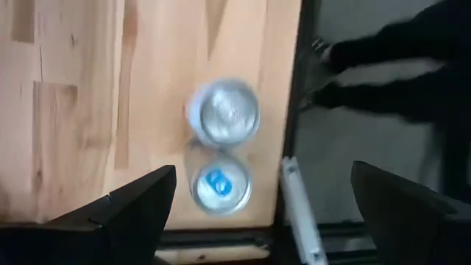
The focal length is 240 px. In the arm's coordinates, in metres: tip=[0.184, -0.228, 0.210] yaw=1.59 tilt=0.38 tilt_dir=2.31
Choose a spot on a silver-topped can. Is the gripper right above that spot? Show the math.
Silver-topped can: at (223, 112)
Where the gripper would land: (216, 146)
Gap right in the image ≈ 0.007 m
Gap up in the image ≈ 0.028 m
Image right, in the arm's axes = (cos(yaw), sin(yaw)) = (cos(1.59), sin(1.59)) = (-0.019, 1.000)
Image up, in the arm's axes = (-sin(yaw), cos(yaw)) = (-1.000, -0.019)
Move = gap right × image right + gap up × image up = 0.007 × (-0.019, 1.000) + 0.028 × (-1.000, -0.019) = (-0.028, 0.006) m
Goal = tip + move = (0.184, -0.228) + (-0.028, 0.006) = (0.156, -0.222) m
Length of the move = √((-0.028)² + 0.006²) = 0.029 m
Lined up (within 0.02 m)? 0.029 ≥ 0.02, so no
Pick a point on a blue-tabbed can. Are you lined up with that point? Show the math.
Blue-tabbed can: at (219, 186)
Where the gripper would land: (216, 146)
Gap right in the image ≈ 0.000 m
Gap up in the image ≈ -0.032 m
Image right, in the arm's axes = (cos(yaw), sin(yaw)) = (cos(1.59), sin(1.59)) = (-0.019, 1.000)
Image up, in the arm's axes = (-sin(yaw), cos(yaw)) = (-1.000, -0.019)
Move = gap right × image right + gap up × image up = 0.000 × (-0.019, 1.000) + (-0.032) × (-1.000, -0.019) = (0.032, 0.001) m
Goal = tip + move = (0.184, -0.228) + (0.032, 0.001) = (0.216, -0.227) m
Length of the move = √(0.032² + 0.001²) = 0.032 m
Lined up (within 0.02 m)? 0.032 ≥ 0.02, so no
